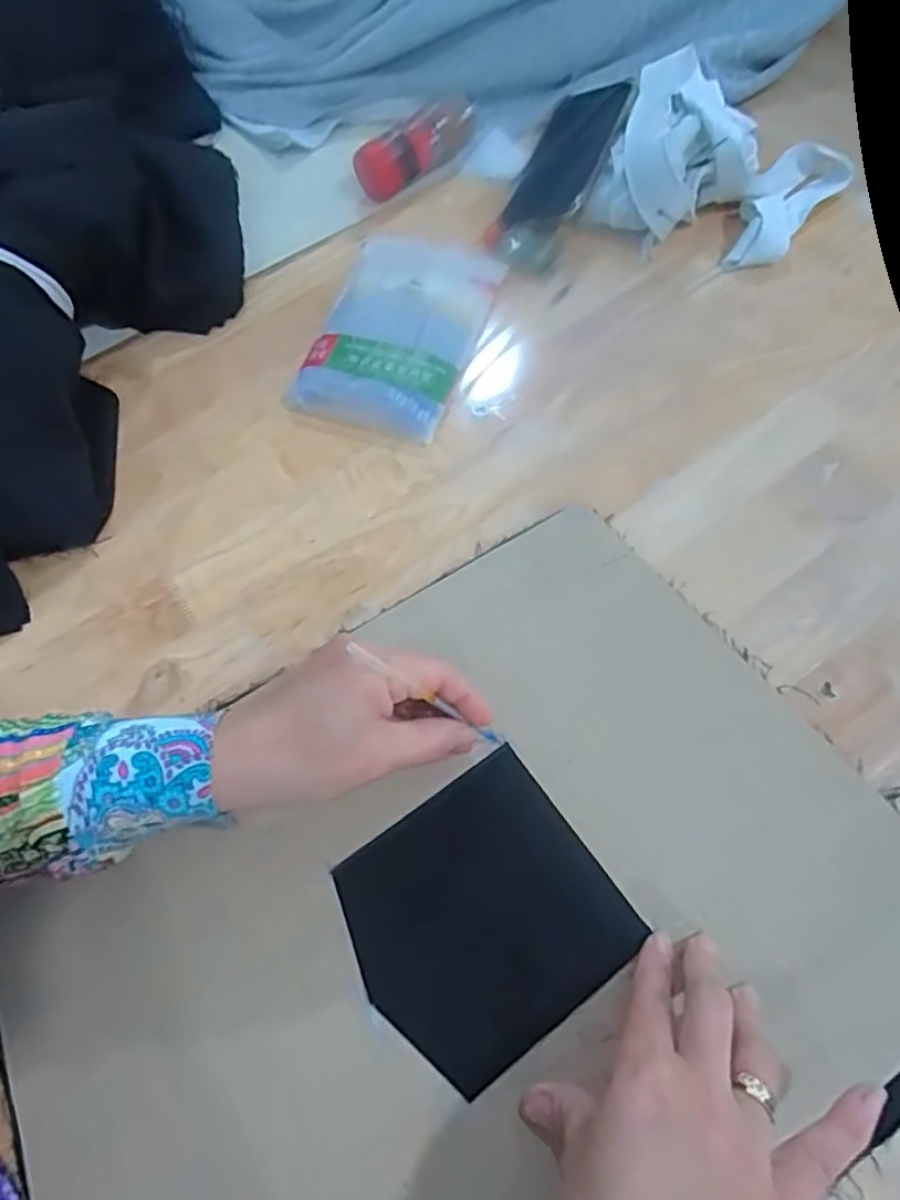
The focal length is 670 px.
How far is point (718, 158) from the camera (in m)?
0.48
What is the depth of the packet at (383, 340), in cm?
49.8
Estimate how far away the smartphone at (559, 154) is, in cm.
53.4
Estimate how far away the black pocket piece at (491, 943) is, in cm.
32.5
